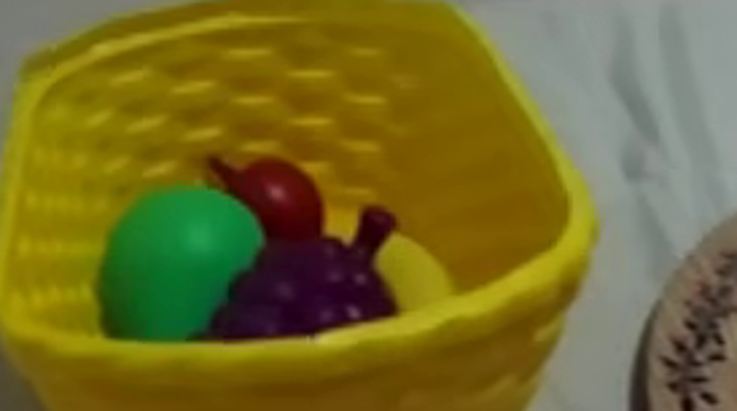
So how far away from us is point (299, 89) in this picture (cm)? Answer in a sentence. Point (299, 89) has a depth from the camera of 47.6 centimetres.
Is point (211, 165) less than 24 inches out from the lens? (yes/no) yes
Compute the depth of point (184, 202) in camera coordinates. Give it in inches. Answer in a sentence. From where the picture was taken, point (184, 202) is about 15.7 inches away.
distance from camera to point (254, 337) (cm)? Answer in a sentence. The camera is separated from point (254, 337) by 33.1 centimetres.
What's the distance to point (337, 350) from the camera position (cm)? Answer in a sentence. Point (337, 350) has a depth from the camera of 25.9 centimetres.
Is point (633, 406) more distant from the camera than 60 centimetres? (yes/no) no
